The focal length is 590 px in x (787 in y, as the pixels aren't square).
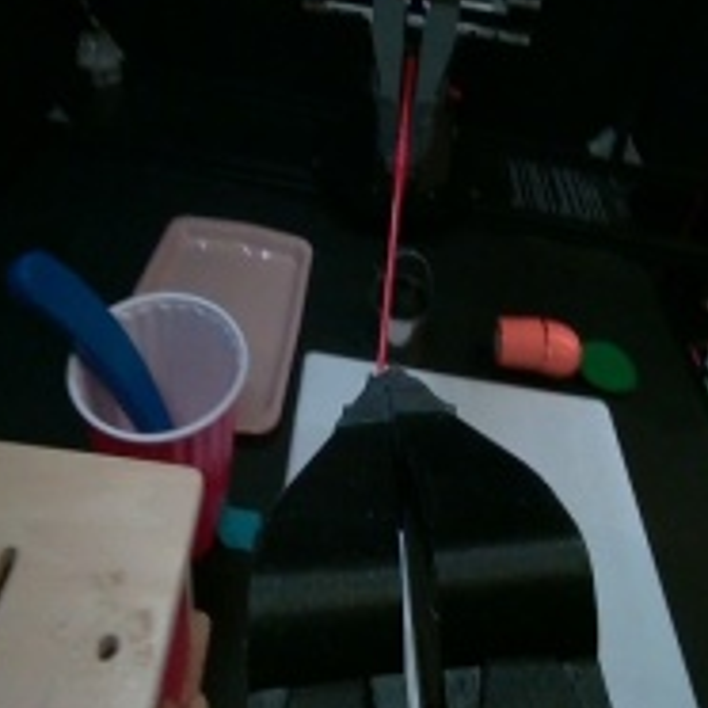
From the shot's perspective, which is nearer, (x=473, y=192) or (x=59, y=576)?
(x=59, y=576)

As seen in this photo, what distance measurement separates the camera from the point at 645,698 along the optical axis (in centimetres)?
37.9

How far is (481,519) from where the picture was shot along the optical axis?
8.0cm

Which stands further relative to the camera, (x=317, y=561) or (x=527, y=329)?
(x=527, y=329)

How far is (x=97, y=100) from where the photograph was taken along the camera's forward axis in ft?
2.581

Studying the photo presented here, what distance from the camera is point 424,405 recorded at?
0.120m

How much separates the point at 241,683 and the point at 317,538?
17mm

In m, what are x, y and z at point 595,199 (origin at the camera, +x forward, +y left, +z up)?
(0.767, -0.325, 0.155)

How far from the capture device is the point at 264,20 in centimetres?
75.2

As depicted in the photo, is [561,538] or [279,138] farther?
[279,138]

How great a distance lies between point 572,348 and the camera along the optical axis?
1.819 feet

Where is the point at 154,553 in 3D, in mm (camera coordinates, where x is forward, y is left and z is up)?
(281, 93, -70)

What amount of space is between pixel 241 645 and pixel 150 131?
754 mm

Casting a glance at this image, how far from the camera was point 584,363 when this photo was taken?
58.3 cm

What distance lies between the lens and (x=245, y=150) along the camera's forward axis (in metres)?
0.743

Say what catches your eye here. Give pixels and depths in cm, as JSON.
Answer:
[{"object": "red cup", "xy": [161, 371], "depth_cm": 41.8}, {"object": "pink tray", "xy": [230, 272], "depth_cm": 61.3}]

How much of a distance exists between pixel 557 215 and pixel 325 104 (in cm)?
33.0

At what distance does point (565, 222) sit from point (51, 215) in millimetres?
603
